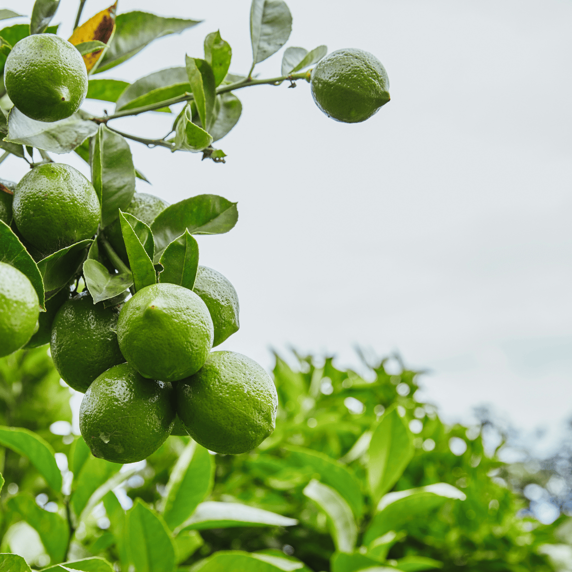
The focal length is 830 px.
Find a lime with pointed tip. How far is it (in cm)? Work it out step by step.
Pixel: (126, 414)
Edge pixels: (89, 449), (162, 381)
Apparent size = sqrt((162 - 89)^2 + (449 - 381)^2) = 100 px
True size: about 5.3 cm
Depth = focal length * true size / apparent size = 830 * 5.3 / 100 = 44.0 cm
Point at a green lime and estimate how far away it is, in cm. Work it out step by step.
Pixel: (228, 403)
Edge pixels: (202, 366), (257, 445)
Apparent size = sqrt((257 - 202)^2 + (445 - 366)^2) = 96 px
True size: about 5.3 cm
Depth = focal length * true size / apparent size = 830 * 5.3 / 96 = 45.8 cm
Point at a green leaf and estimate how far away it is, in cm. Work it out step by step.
Pixel: (232, 516)
Edge pixels: (190, 516), (297, 521)
Apparent size = sqrt((297 - 190)^2 + (521 - 516)^2) = 107 px
True size: about 8.7 cm
Depth = focal length * true size / apparent size = 830 * 8.7 / 107 = 67.5 cm
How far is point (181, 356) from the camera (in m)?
0.433
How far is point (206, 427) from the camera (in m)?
0.451
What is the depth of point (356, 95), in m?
0.512
